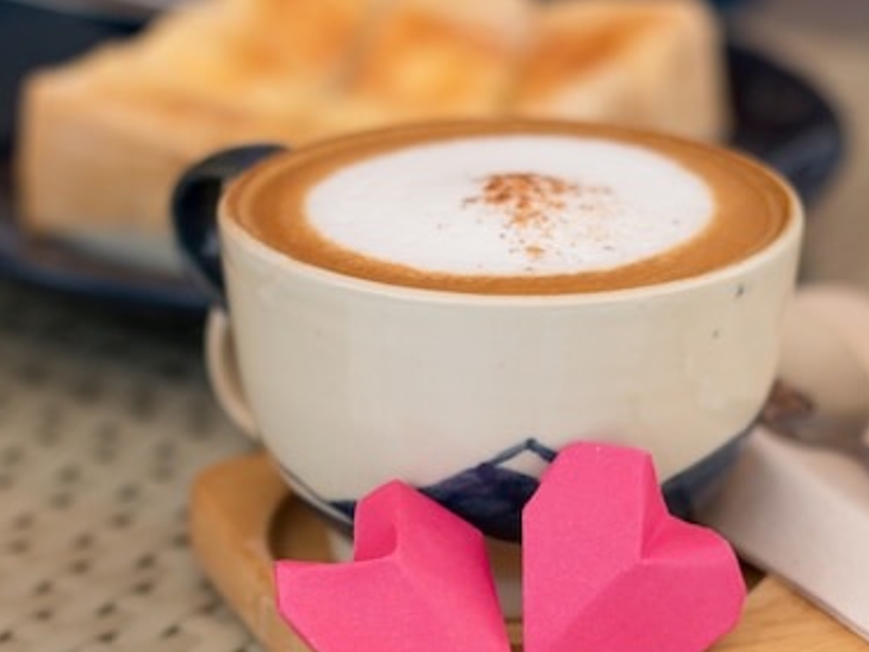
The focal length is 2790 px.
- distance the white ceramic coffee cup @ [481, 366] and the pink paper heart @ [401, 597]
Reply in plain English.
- I get 4.0 cm.
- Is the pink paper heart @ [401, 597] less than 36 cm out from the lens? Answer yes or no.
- no
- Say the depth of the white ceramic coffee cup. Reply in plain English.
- About 45.7 cm.
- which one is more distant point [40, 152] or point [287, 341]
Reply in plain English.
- Point [40, 152] is the more distant one.
